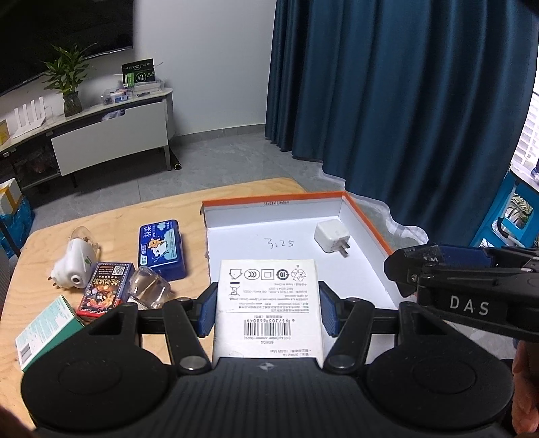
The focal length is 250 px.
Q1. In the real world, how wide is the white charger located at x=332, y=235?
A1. 5.3 cm, roughly.

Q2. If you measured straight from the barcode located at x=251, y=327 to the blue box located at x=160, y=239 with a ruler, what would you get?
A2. It comes to 24.5 cm.

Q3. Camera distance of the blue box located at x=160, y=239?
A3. Approximately 32.4 cm.

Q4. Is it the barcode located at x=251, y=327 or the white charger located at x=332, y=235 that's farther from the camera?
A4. The white charger is deeper.

